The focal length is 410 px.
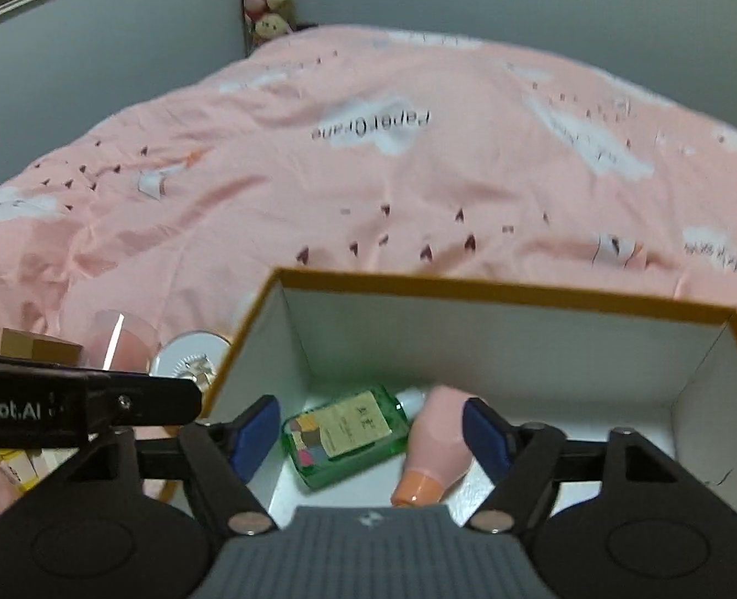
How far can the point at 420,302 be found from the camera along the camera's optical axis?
233 mm

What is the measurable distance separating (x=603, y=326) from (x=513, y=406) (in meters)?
0.095

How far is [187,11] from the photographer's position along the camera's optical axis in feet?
4.419

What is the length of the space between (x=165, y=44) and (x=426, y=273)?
5.607 feet

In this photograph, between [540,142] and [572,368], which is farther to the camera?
[540,142]

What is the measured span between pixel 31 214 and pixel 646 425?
61.1 cm

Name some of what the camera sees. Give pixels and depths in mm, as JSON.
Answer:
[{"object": "orange cap", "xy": [418, 489], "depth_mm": 217}, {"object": "paper label", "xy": [346, 437], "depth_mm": 253}]

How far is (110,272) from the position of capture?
0.347 meters

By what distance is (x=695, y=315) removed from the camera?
0.188 meters

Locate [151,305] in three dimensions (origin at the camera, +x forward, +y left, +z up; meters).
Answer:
(0.322, 0.188, -0.004)

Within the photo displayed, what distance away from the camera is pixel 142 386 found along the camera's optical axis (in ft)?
0.382

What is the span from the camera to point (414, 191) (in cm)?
45.8

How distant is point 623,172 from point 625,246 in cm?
26.7

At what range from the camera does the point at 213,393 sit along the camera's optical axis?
188 mm

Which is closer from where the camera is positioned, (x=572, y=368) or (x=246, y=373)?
(x=246, y=373)

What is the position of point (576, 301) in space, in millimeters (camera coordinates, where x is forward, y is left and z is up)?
(206, -115, -1)

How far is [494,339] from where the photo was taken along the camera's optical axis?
24.2 centimetres

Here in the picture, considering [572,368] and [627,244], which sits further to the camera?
[627,244]
